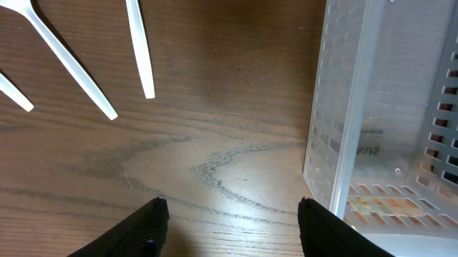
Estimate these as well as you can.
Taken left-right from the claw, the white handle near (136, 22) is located 7.6 cm to the left.
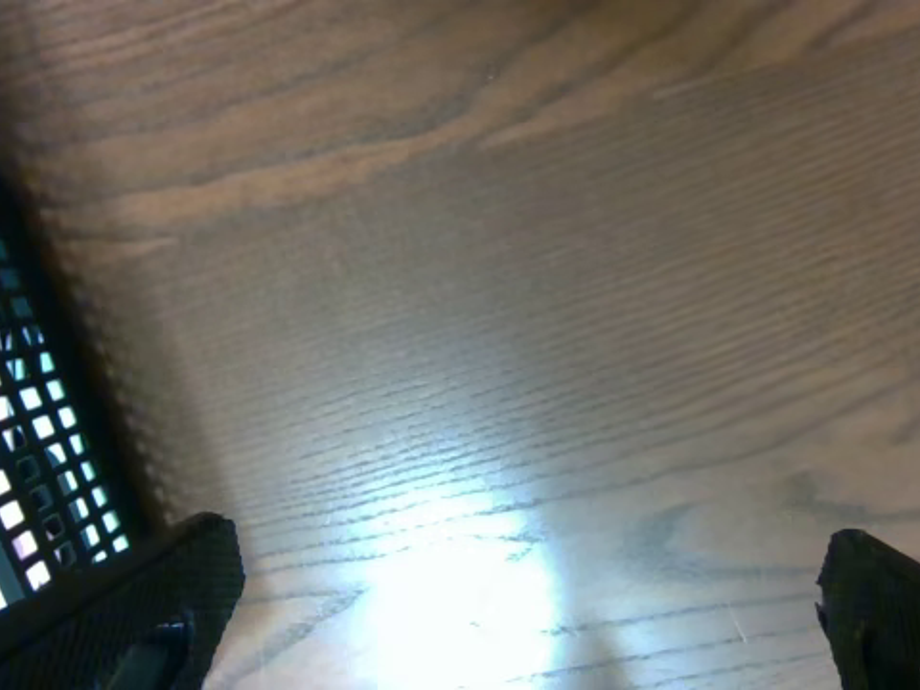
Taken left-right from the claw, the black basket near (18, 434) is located 19.1 cm to the left.
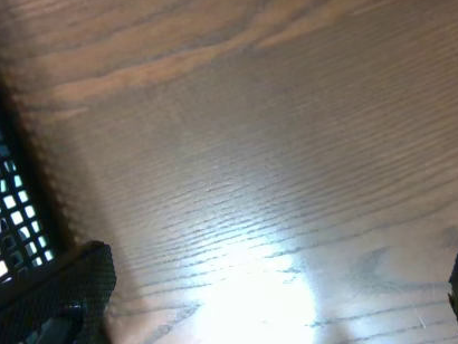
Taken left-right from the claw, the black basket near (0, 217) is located 18.6 cm to the left.
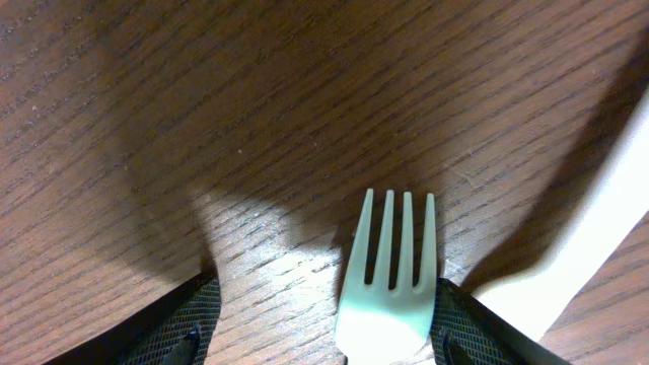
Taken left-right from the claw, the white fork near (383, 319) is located 1.7 cm to the right.
